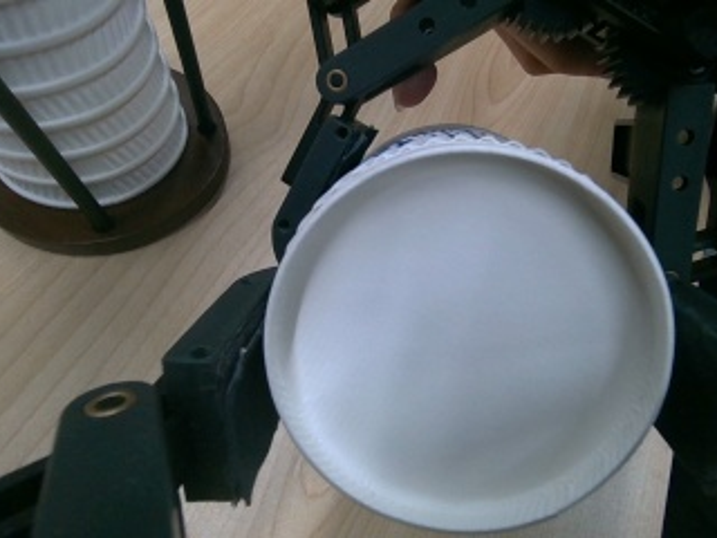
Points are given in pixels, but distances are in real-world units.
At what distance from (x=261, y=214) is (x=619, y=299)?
184 mm

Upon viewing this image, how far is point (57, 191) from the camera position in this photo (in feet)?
0.67

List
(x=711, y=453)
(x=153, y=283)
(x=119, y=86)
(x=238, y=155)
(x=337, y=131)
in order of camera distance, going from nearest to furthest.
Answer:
(x=711, y=453), (x=337, y=131), (x=119, y=86), (x=153, y=283), (x=238, y=155)

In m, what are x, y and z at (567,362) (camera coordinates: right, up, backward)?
(0.032, -0.014, -0.071)

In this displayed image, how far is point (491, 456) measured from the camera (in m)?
0.07

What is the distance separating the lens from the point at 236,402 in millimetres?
73

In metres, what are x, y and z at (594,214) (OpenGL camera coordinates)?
(0.034, 0.008, -0.066)

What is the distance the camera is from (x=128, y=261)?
21.5 centimetres

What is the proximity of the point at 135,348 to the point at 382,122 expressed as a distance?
161 millimetres

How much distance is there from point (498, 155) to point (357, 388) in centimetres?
4.0

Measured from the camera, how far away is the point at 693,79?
9.7 cm

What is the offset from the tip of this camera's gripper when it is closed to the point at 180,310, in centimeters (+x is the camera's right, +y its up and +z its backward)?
(-9.2, -0.9, -9.4)

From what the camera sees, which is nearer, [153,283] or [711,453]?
[711,453]

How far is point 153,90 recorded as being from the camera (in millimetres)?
193

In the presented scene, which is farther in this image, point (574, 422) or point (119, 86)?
point (119, 86)

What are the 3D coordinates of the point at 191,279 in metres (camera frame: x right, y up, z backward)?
(-0.070, -0.004, -0.213)

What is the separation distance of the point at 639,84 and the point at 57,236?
213 millimetres

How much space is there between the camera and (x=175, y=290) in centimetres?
21.0

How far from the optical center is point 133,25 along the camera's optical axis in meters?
0.17

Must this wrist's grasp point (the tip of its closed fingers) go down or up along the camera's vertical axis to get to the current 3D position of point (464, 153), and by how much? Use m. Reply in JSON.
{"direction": "up", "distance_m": 0.023}

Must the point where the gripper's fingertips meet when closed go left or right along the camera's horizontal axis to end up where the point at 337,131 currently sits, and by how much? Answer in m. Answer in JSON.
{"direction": "left", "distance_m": 0.025}

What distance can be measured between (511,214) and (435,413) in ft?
0.11

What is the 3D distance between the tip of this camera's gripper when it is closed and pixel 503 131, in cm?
18.4

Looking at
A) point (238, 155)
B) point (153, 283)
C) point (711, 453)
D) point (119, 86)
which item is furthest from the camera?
point (238, 155)

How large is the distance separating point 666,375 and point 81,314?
0.674 feet

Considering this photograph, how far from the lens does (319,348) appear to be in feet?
0.25

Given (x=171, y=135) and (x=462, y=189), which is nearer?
(x=462, y=189)
